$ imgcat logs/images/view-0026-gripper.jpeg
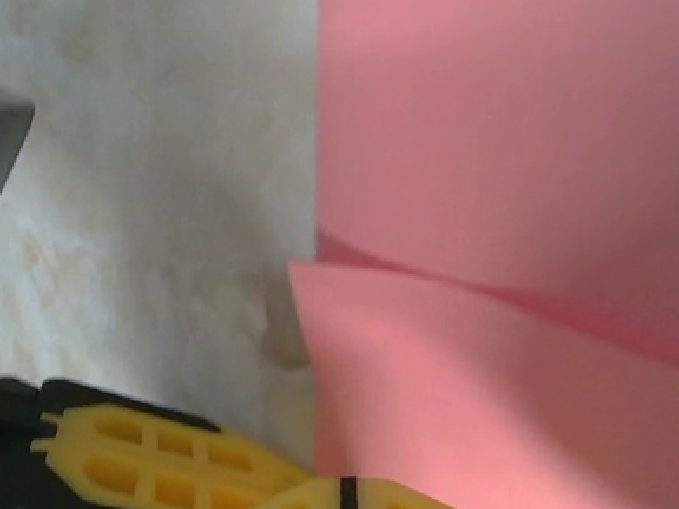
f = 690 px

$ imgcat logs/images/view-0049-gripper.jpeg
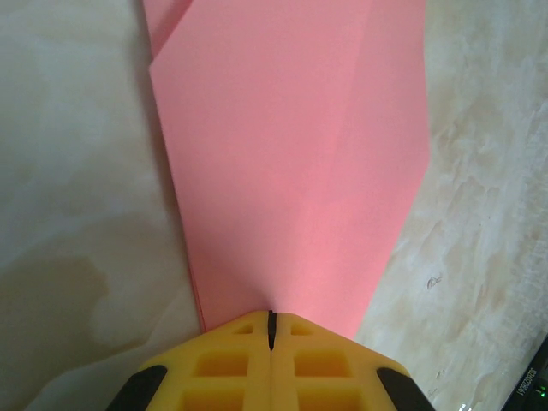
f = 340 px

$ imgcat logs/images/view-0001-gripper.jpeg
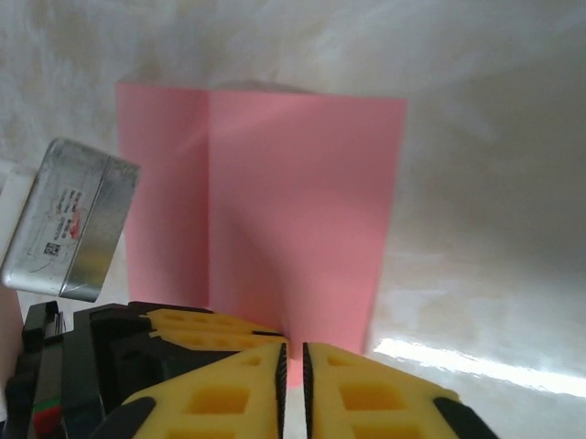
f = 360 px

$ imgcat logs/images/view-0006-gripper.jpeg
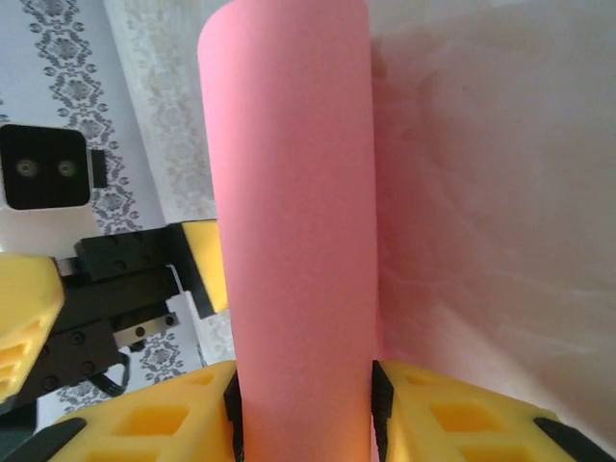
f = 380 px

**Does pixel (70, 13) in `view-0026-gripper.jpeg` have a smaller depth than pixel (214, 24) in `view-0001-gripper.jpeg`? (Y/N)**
N

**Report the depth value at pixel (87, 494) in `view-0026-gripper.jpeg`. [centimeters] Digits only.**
11.2

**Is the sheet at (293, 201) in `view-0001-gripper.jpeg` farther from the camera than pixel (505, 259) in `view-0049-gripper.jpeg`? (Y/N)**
N

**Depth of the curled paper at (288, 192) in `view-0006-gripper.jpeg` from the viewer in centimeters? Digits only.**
7.2

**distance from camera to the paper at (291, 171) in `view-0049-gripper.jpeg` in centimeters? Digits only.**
8.7

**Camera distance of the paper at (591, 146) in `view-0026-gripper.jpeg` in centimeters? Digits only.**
9.5

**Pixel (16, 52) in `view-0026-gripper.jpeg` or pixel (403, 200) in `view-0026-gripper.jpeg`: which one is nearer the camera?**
pixel (403, 200) in `view-0026-gripper.jpeg`

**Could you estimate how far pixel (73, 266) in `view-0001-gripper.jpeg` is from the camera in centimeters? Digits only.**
9.7

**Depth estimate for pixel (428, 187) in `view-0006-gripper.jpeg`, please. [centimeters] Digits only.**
10.2

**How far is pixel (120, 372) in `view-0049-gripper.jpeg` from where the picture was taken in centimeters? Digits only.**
7.1

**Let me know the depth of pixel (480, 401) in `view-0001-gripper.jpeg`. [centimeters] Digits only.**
11.9

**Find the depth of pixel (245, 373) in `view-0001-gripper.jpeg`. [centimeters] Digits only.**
7.3

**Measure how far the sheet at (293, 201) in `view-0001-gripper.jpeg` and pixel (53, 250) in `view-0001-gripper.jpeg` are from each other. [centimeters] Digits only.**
8.6

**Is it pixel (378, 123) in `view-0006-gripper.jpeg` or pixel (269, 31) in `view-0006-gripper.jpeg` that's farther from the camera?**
pixel (378, 123) in `view-0006-gripper.jpeg`

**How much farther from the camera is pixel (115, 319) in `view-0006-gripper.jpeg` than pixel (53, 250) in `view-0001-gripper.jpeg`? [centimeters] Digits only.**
11.1

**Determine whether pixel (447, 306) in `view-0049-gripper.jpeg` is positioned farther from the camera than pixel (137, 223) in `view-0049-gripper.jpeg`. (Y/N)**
Y

